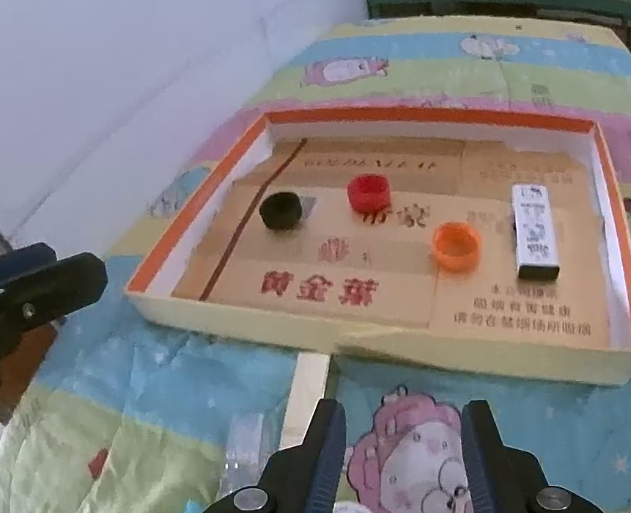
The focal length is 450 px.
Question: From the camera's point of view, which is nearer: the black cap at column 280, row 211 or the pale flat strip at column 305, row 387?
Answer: The pale flat strip

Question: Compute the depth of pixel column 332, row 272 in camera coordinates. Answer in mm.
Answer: 284 mm

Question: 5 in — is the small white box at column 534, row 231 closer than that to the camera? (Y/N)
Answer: N

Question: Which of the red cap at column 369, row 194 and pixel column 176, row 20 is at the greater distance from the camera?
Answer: Pixel column 176, row 20

